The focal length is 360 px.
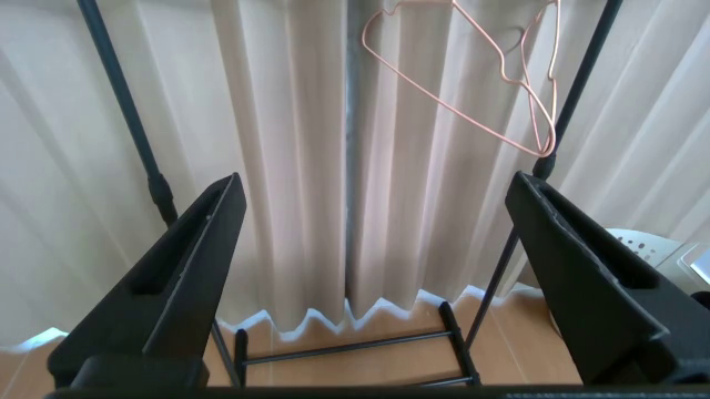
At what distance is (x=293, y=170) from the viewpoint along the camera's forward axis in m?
0.940

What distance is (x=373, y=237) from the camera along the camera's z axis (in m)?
1.089

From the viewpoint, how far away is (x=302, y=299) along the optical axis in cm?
129.6

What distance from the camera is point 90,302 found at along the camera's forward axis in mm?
1209

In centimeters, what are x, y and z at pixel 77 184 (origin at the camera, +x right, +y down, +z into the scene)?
(-65.1, -3.2, 85.8)

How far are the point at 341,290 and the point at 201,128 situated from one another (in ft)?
2.253

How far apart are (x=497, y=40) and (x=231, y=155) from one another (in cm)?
65.2

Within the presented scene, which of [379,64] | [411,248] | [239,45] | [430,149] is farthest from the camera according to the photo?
[411,248]

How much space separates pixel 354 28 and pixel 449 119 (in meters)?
0.319

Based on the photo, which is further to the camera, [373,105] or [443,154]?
[443,154]

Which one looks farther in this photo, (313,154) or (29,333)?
(29,333)

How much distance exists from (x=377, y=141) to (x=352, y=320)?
783 millimetres

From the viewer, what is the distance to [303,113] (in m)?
0.840

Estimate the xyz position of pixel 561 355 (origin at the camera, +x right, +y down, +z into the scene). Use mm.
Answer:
(751, 562, 1280)

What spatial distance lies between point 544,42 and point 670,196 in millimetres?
852

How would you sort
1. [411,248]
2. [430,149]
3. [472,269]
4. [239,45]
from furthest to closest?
[472,269] → [411,248] → [430,149] → [239,45]

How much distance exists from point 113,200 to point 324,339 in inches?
32.63

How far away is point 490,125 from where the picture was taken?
91.5cm

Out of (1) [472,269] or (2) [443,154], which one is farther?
(1) [472,269]

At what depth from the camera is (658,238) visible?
126.0cm

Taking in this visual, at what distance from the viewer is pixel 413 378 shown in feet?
3.989

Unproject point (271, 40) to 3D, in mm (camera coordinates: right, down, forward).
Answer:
(-154, -305, 701)

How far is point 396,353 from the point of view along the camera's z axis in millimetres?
1284
